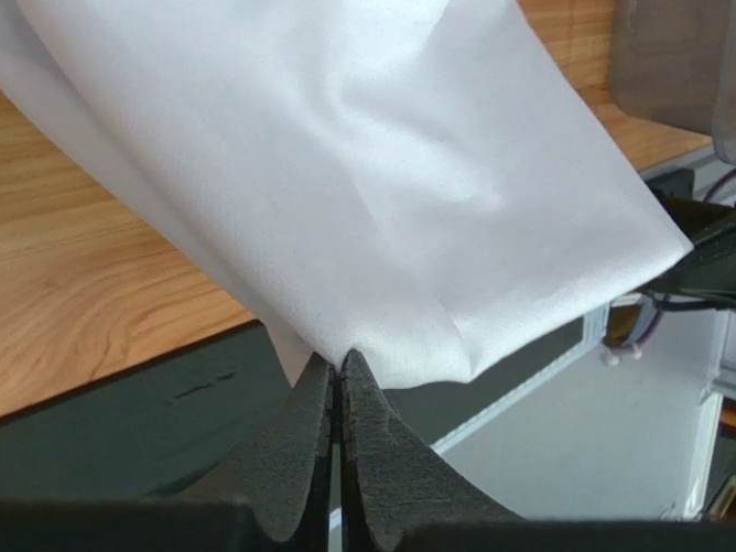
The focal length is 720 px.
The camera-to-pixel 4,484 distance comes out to 9.3 in.
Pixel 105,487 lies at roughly 10.5 in from the camera.
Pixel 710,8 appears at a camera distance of 16.2 in.
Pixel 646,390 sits 27.1 in from the camera.
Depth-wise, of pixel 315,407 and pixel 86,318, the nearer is pixel 315,407.
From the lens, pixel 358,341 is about 5.7 in away.
